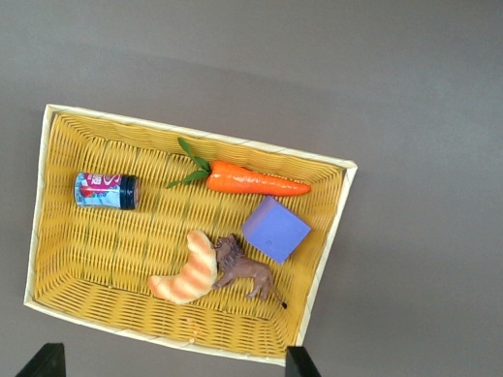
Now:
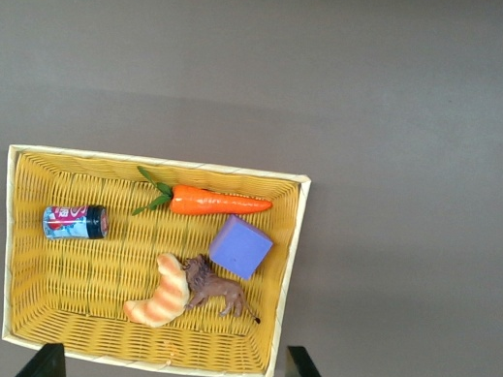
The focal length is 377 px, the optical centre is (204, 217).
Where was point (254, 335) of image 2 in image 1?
[279, 320]
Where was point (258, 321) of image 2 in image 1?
[284, 306]
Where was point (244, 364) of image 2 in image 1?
[268, 348]
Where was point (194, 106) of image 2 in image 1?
[239, 79]
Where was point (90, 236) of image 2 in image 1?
[121, 207]
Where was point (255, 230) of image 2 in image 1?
[292, 213]
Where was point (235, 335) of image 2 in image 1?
[258, 318]
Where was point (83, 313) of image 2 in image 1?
[106, 284]
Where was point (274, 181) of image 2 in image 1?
[319, 165]
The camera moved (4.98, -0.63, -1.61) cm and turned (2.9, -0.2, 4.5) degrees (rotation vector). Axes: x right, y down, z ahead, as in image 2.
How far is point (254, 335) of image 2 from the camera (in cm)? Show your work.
In image 1: (279, 320)
Lens distortion: small
Corrected for the turn = (279, 320) rotated by (-2.9, 0.2, -4.5) degrees = (290, 334)
Shift in x = 290 − 254 = 36 px
Pixels from centre = 290 − 204 = 86 px
Depth = (focal length × move right − pixels from centre × move ahead) ÷ shift = (377 × 4.98 − 86 × (-1.61)) ÷ 36 = (1877.46 − (-138.46)) ÷ 36 = 2015.92 ÷ 36 = 56.0 cm
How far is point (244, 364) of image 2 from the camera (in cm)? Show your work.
In image 1: (268, 348)
Lens distortion: small
Corrected for the turn = (268, 348) rotated by (-2.9, 0.2, -4.5) degrees = (282, 364)
Shift in x = 282 − 244 = 38 px
Pixels from centre = 282 − 204 = 78 px
Depth = (focal length × move right − pixels from centre × move ahead) ÷ shift = (377 × 4.98 − 78 × (-1.61)) ÷ 38 = (1877.46 − (-125.58)) ÷ 38 = 2003.04 ÷ 38 = 52.7 cm
